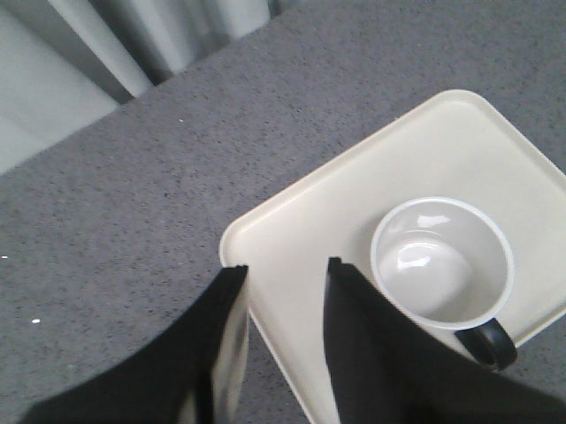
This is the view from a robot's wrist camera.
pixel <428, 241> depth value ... 392 mm
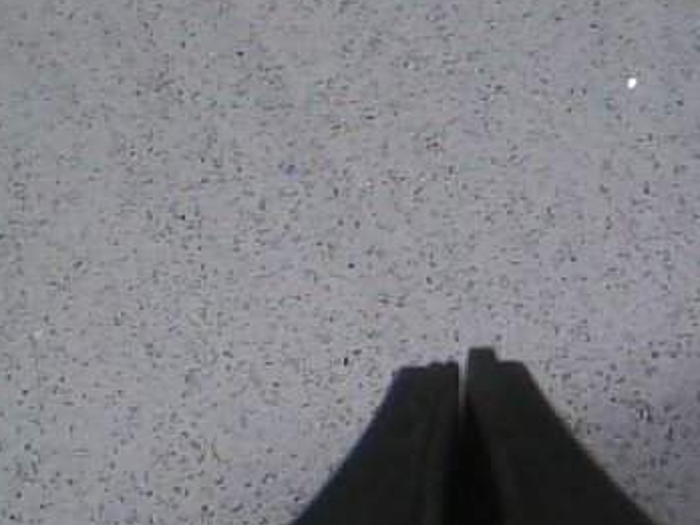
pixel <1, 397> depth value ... 416 mm
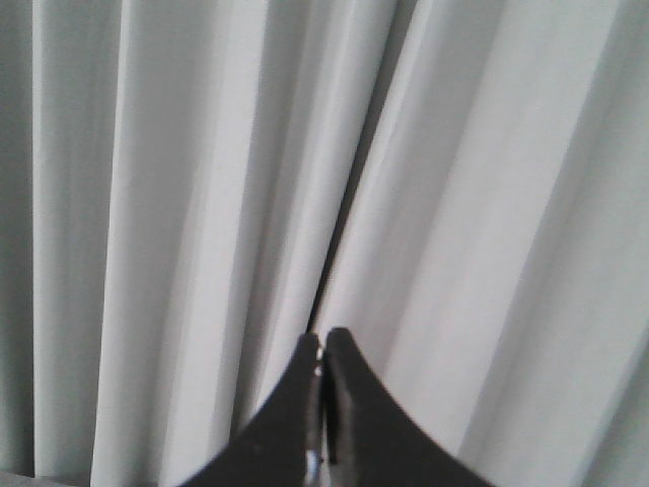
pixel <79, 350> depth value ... 678 mm
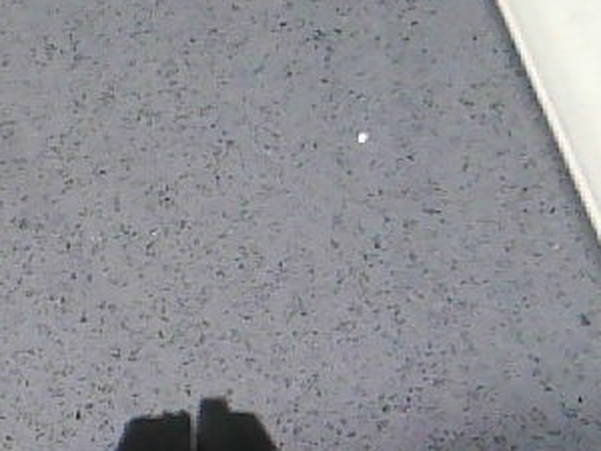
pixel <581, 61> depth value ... 395 mm
